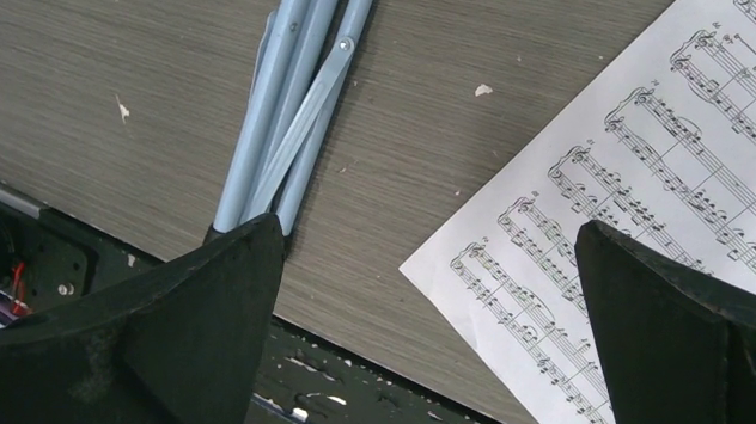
how far forward along the tool axis is the sheet at (749, 145) relative to the finger tips
Write numbers in words. -> Nine centimetres
How much do the fingers need to go left or right to get in line with the sheet at (749, 145)? Write numbers in words. -> Sixteen centimetres right
